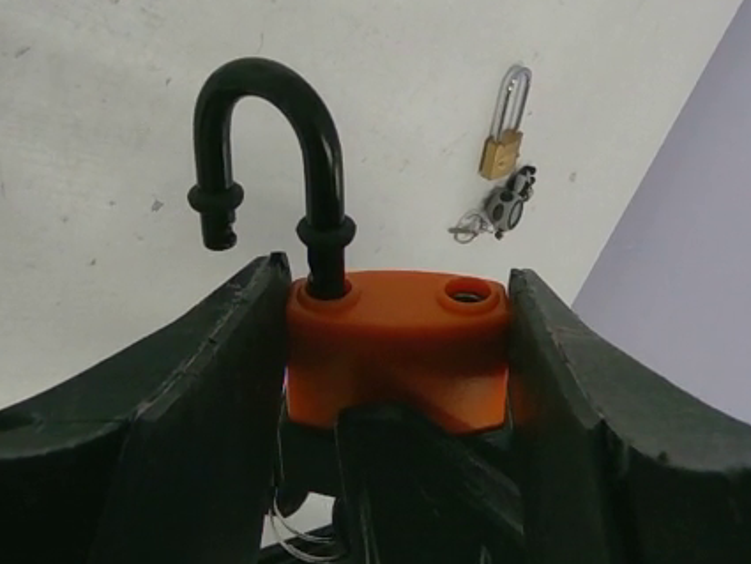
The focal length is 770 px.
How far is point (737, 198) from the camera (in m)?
0.780
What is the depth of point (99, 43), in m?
0.247
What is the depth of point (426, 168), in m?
0.443
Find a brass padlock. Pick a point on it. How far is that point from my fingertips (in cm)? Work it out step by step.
Where the fingertips would meet: pixel (396, 278), depth ≈ 14.9 cm
Brass padlock: pixel (502, 145), depth ≈ 48.2 cm
Ahead = object depth - fingertip depth = 48.2 - 14.9 = 33.3 cm
Right of the fingertips ≈ 5.5 cm
Down from the fingertips ≈ -4.6 cm
Distance = √(ahead² + right² + down²) = √(33.3² + 5.5² + (-4.6)²) = 34.1 cm
